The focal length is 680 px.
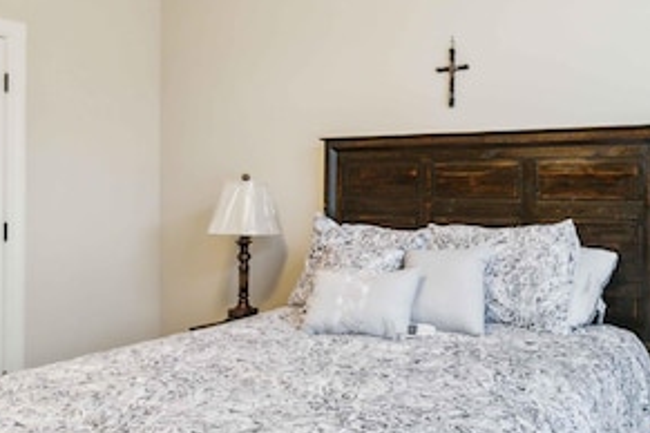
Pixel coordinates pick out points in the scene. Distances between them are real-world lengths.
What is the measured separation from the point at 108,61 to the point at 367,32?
162cm

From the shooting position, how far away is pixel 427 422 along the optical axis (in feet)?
4.91

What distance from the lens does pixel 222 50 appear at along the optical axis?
4.11 m

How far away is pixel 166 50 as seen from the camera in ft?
14.4

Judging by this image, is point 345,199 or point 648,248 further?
point 345,199

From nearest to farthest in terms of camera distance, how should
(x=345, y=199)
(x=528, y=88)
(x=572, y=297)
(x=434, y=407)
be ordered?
(x=434, y=407) → (x=572, y=297) → (x=528, y=88) → (x=345, y=199)

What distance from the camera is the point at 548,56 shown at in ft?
9.30

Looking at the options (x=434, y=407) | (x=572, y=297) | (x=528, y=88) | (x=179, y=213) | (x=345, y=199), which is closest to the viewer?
(x=434, y=407)

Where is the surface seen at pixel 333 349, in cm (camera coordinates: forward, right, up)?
(227, 4, -44)

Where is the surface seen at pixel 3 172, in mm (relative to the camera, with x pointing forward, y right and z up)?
(3755, -1595, 226)

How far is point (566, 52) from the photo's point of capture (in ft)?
9.13

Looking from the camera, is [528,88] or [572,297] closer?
[572,297]

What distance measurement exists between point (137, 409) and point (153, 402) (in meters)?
0.05

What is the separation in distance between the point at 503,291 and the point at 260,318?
41.1 inches

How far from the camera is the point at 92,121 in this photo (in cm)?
413

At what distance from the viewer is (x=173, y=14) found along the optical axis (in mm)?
4369

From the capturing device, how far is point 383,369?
6.52ft

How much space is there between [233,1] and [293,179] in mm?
1132

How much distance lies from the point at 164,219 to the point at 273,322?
1879 millimetres

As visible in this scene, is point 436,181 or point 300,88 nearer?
point 436,181

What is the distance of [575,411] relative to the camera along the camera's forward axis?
1.71 metres

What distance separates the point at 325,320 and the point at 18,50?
7.74 feet

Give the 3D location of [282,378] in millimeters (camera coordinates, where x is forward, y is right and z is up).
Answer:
(1942, -106, -449)
